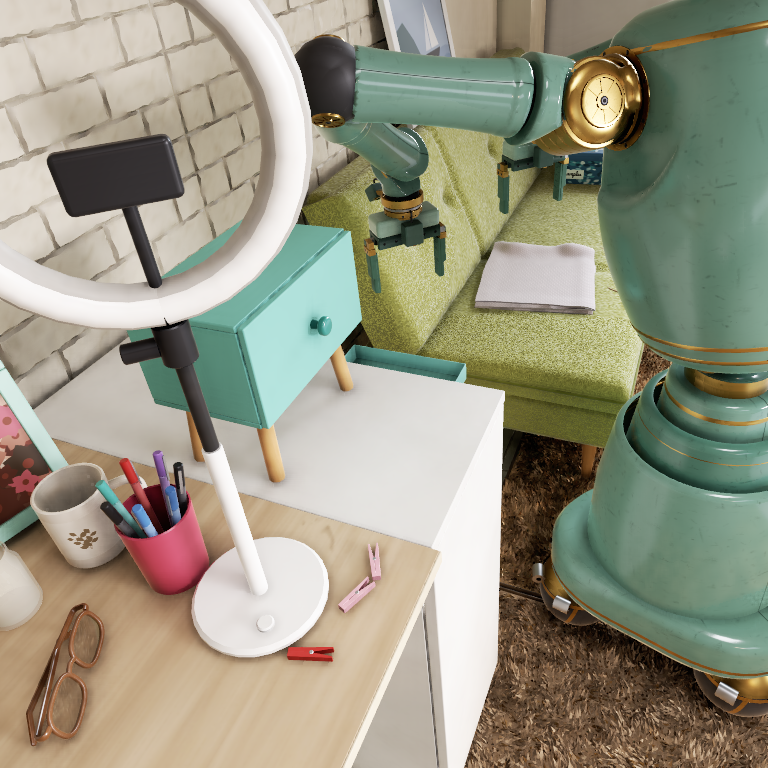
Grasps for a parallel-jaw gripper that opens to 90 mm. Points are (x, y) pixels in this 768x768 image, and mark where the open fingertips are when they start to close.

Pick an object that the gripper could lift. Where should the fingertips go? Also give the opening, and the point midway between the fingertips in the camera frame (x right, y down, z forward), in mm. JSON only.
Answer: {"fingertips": [[172, 403], [216, 390]], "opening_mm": 35, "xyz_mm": [-152, 11, 519]}

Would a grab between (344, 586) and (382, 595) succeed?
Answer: Yes

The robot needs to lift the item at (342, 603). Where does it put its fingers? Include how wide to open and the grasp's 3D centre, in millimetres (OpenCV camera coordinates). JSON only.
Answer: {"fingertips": [[355, 580], [384, 588]], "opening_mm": 33, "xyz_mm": [-15, 211, 680]}

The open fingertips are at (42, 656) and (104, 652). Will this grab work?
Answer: Yes

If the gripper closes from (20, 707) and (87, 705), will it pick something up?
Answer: Yes

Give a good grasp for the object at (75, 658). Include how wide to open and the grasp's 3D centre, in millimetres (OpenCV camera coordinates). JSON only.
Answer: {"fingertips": [[40, 673], [101, 669]], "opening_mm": 60, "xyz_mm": [-301, 277, 621]}

